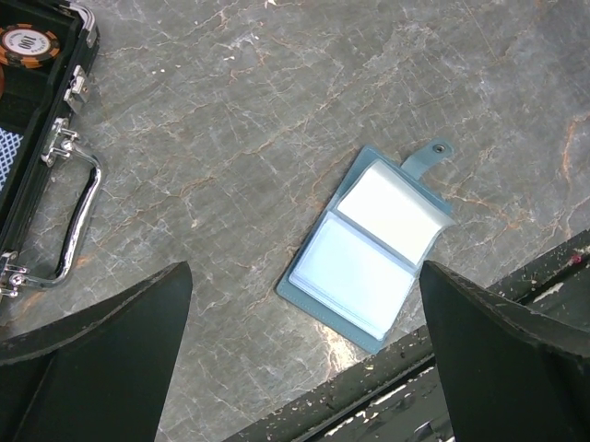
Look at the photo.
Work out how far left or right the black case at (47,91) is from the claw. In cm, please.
left by 17.4
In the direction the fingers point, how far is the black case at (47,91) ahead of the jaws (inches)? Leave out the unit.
6.2
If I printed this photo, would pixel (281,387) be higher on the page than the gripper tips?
no
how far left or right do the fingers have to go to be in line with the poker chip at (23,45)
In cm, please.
left by 19.8
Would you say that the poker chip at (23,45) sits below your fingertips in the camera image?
no
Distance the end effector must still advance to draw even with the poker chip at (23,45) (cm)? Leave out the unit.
19.1
